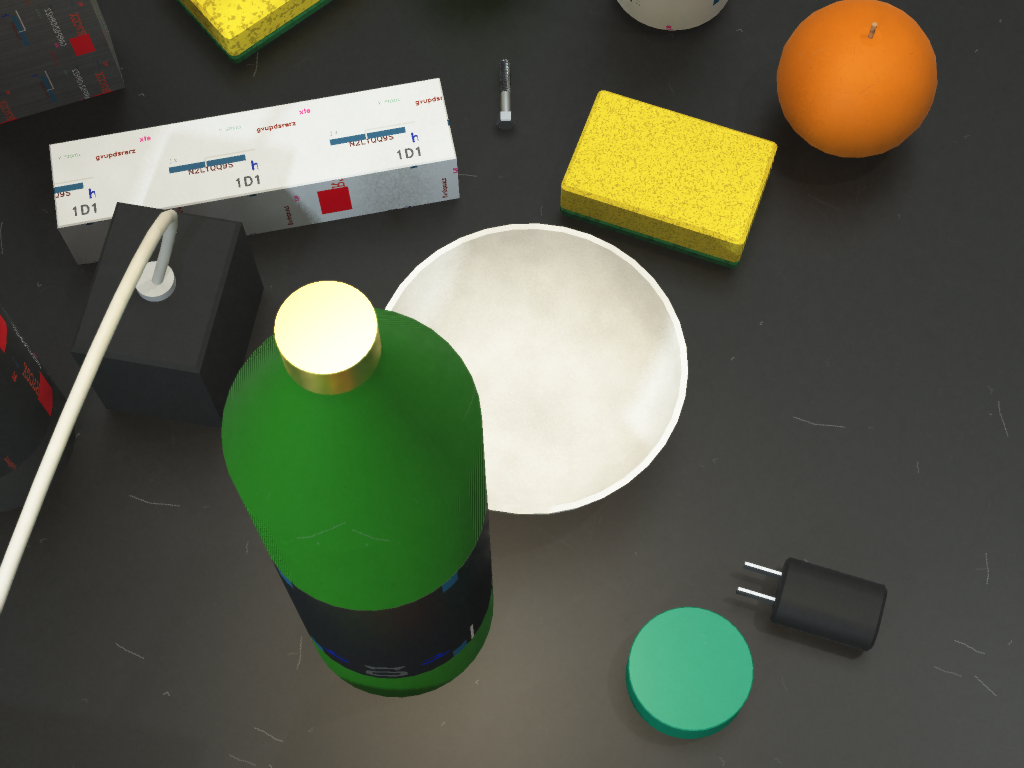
Along the viewing direction, how far away is the bolt at [505, 112]?
Options: 33.6in | 68.6in | 16.5in
33.6in
Please tell me the depth of the sponge at [667, 178] as seen from the camera.
Options: 32.1in | 58.4in
32.1in
Q: distance between the cylinder at [689, 672] and the bolt at [505, 112]?
Options: 18.7in | 12.3in | 28.4in
12.3in
How far is point [566, 524] from where the picture was taken?
Options: 47.9in | 30.5in | 19.5in
30.5in
i need the depth for point [399, 10]
Options: 62.9in | 19.5in | 35.1in
35.1in
Quick one: depth of point [271, 207]?
Options: 15.2in | 7.2in | 3.4in | 32.1in
32.1in
Could you estimate how far the cylinder at [689, 672] is from the camera?
Options: 28.6in | 13.5in | 6.4in | 60.6in
28.6in
